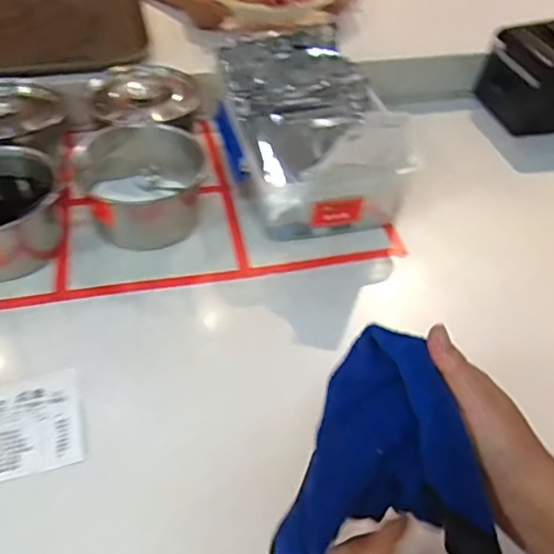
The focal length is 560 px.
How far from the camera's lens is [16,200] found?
2.146 feet

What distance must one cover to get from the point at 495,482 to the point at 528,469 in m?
0.021

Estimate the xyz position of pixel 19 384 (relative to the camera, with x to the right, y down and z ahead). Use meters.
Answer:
(-0.240, 0.100, 0.522)

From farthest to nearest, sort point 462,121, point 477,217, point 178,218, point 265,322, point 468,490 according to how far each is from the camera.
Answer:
point 462,121
point 477,217
point 178,218
point 265,322
point 468,490

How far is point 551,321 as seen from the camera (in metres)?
0.687

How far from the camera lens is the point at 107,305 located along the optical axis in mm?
603

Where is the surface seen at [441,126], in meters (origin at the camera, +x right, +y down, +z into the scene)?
(0.240, -0.218, 0.816)

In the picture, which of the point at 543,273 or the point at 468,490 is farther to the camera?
the point at 543,273

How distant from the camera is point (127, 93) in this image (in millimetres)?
748

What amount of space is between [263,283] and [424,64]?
0.552 metres

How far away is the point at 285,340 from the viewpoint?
0.591 m

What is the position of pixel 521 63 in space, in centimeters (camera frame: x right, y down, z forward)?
(36.0, -31.5, 82.7)

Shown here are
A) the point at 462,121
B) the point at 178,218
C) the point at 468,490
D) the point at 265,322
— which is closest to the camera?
the point at 468,490

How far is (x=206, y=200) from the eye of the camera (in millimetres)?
730

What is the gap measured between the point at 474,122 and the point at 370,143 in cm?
36.6

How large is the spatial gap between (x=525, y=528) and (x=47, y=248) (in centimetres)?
54.7

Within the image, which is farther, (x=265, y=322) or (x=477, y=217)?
(x=477, y=217)

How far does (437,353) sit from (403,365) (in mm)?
24

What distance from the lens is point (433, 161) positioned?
79.1cm

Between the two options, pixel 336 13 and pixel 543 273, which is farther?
pixel 336 13

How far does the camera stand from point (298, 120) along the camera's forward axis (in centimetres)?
67.0

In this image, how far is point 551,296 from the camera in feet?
2.287

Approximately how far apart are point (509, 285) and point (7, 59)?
0.766m
